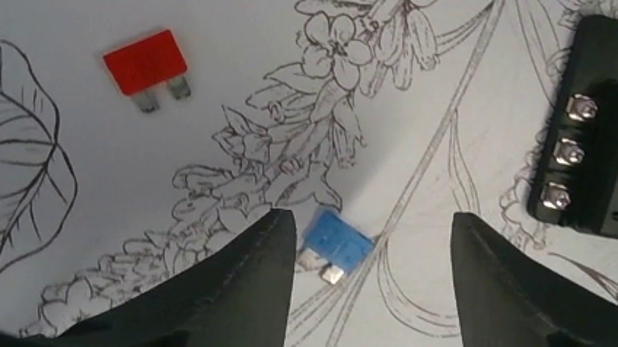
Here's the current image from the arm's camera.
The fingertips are 3.0 centimetres off the table.
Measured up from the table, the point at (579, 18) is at 0.0 centimetres.
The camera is 17.0 centimetres above the table.
